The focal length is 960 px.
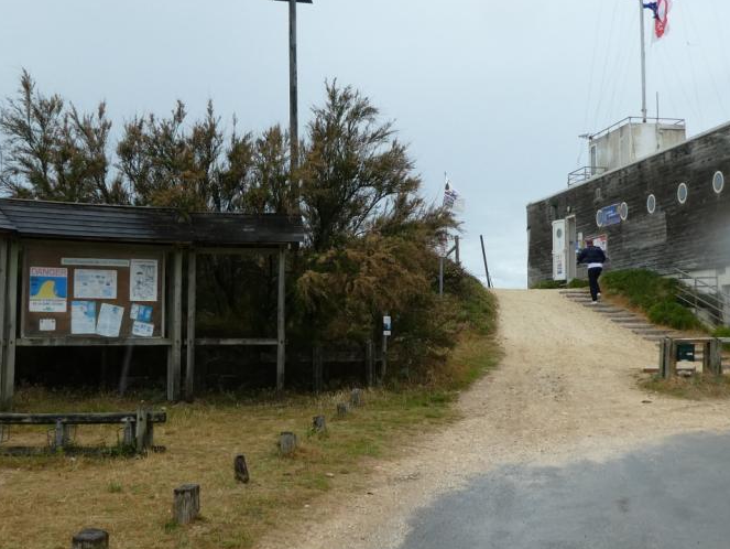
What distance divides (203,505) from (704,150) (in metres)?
23.4

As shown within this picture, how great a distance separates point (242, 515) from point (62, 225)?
8.13 metres

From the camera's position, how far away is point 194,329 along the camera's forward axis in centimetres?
1628

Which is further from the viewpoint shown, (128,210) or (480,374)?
(480,374)

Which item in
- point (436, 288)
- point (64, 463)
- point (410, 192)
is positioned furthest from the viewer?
point (436, 288)

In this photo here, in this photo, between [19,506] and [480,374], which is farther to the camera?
[480,374]

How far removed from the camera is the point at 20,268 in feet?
48.5

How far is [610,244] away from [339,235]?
64.6 ft

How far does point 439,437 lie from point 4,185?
12.2m

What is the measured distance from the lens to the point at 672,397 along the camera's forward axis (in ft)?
53.9

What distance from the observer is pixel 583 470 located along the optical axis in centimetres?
1033

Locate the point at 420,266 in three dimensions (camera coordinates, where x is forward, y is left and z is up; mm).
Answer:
(16519, -960, 141)

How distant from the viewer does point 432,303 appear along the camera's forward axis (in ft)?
57.5

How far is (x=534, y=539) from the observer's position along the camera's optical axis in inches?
290

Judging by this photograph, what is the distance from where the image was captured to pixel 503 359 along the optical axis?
20.9 metres

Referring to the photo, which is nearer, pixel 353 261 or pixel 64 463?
pixel 64 463

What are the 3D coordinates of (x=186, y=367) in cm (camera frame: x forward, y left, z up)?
(1597, 290, -152)

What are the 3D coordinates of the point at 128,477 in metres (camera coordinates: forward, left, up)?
(9.77, 2.34, -2.02)

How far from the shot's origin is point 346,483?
978 centimetres

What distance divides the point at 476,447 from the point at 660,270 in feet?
65.6

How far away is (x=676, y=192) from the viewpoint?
2959 cm

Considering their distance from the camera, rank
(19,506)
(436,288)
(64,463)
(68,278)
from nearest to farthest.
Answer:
1. (19,506)
2. (64,463)
3. (68,278)
4. (436,288)

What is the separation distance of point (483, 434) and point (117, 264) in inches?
250
